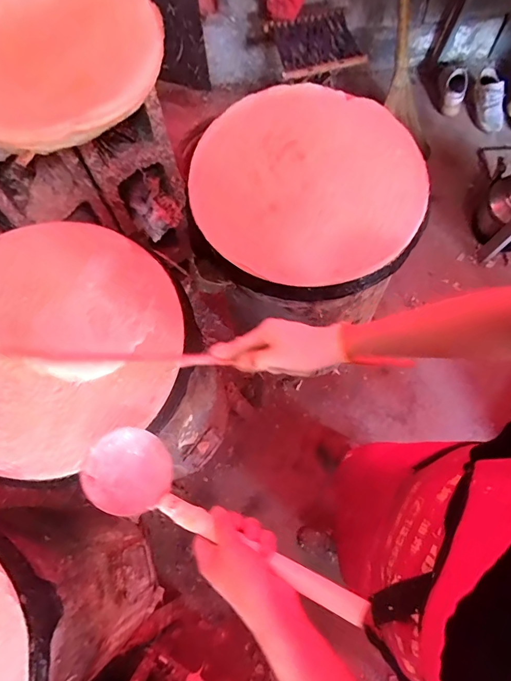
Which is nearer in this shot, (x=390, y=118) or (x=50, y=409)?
(x=50, y=409)

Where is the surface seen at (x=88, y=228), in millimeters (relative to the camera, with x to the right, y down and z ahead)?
(-244, -157, 646)

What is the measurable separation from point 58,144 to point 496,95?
73.52 inches

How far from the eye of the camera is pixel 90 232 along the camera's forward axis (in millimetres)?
644

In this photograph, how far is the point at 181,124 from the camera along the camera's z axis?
1987 millimetres

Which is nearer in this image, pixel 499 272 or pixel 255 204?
pixel 255 204

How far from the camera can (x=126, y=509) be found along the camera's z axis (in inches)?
16.89

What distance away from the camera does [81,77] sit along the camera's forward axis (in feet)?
2.68

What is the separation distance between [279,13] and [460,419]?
1.55m

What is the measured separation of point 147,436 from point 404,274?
4.185 ft

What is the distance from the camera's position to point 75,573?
1.956 feet

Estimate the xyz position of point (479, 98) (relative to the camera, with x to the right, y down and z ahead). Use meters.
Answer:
(0.968, -1.004, 1.826)

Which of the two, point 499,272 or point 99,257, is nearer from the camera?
point 99,257

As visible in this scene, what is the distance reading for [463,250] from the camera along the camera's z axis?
1544mm

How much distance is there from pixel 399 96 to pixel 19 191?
1419mm

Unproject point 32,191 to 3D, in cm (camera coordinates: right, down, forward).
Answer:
(-47.3, -30.6, 95.1)

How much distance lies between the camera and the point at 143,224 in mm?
1120

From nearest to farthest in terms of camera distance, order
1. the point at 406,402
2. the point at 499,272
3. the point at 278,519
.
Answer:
the point at 278,519, the point at 406,402, the point at 499,272

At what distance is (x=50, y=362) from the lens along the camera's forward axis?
56.1 centimetres

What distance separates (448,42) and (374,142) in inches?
69.58

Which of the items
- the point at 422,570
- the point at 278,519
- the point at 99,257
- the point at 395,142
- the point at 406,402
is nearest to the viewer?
the point at 422,570

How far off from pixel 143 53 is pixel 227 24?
1155 mm

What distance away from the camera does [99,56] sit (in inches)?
32.37
